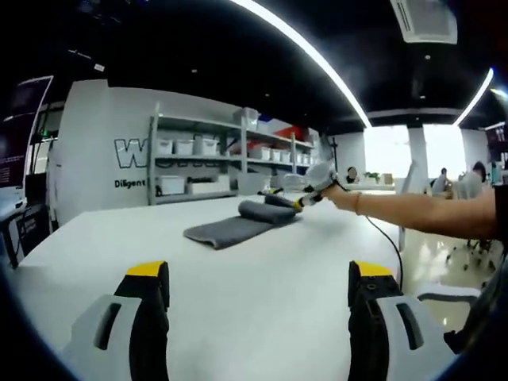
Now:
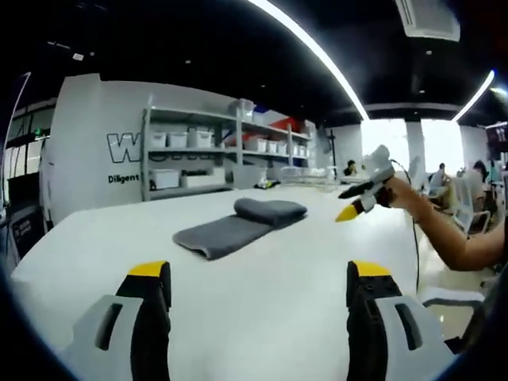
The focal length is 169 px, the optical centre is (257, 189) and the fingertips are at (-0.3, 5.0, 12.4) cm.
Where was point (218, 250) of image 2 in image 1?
[224, 241]
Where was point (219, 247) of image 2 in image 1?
[225, 239]
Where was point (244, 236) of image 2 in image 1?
[248, 231]
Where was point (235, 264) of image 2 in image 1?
[238, 258]
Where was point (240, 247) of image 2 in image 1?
[244, 239]
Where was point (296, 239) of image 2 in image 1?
[296, 236]
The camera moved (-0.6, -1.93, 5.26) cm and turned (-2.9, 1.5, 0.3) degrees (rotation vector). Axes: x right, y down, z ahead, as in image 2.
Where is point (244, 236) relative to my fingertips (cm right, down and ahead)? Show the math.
Same point in image 1: (248, 231)
Lens distortion: small
Without the rotation = (248, 231) rotated by (2.9, -1.5, -0.3) degrees = (244, 222)
Disparity in y = 222 - 236 = -14 px
Pixels from centre = 222 - 189 = 33 px
Depth = (focal length · move down - pixels from centre · move ahead) / disparity = (169 · (-1.93) - 33 · 5.26) / (-14) = (-326.17 - 173.58) / (-14) = -499.75 / (-14) = 35.7 cm
Right of the camera ≈ -2.8 cm
Down from the camera ≈ 10.2 cm
Offset = (right, down, depth) - fingertips = (-2.8, 10.2, 35.7) - (-0.3, 5.0, 12.4) = (-2.5, 5.2, 23.3) cm
Between the fingers? no
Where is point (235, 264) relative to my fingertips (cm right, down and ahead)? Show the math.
Same point in image 1: (238, 258)
Lens distortion: too large to triangulate
Depth ≈ 26.8 cm
Right of the camera ≈ -3.8 cm
Down from the camera ≈ 12.8 cm
Offset = (right, down, depth) - fingertips = (-3.8, 12.8, 26.8) - (-0.3, 5.0, 12.4) = (-3.5, 7.8, 14.4) cm
Between the fingers? no
